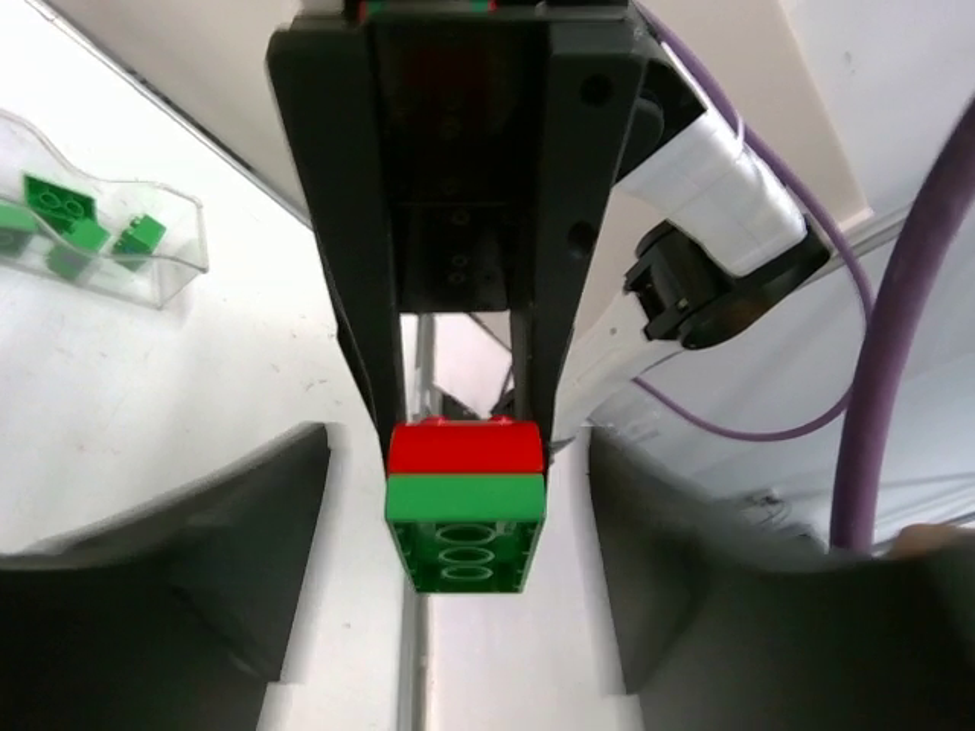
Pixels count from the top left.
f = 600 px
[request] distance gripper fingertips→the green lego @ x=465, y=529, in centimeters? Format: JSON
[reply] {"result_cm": 3}
